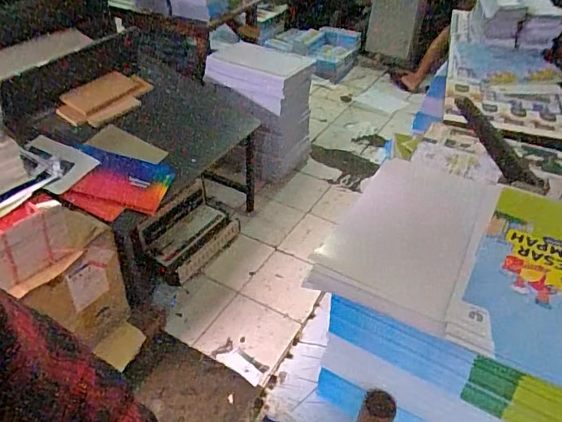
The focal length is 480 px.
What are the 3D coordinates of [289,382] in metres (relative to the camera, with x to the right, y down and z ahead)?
(0.012, 0.255, 0.709)

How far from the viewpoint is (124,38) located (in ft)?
8.36

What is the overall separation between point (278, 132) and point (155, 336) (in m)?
1.32

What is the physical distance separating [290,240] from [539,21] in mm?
1573

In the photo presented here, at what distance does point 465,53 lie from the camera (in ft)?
7.87

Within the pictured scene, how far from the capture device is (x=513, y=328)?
0.49 metres

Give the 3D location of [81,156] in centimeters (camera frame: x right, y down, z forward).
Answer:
(-69.7, -18.9, 166.2)

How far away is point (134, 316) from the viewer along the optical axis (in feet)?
5.74

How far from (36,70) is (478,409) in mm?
1951

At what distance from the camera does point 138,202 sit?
64.01 inches

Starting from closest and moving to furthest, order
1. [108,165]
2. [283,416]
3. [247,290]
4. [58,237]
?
[283,416], [58,237], [108,165], [247,290]

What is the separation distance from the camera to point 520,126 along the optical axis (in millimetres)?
1514

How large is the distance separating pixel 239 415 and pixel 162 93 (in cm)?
143.2

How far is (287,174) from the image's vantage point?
264.9cm

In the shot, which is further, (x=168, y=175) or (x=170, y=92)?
(x=170, y=92)

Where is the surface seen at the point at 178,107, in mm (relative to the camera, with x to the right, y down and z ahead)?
(-507, -514, 2368)

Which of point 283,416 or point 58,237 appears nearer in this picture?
point 283,416

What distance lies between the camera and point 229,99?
2.55m

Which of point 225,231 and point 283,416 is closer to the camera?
point 283,416

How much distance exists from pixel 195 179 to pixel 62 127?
2.117 feet

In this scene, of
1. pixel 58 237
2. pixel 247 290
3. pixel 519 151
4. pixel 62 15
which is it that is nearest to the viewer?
pixel 58 237

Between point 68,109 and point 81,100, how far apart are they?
62 mm

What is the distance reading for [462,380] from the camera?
0.51 meters
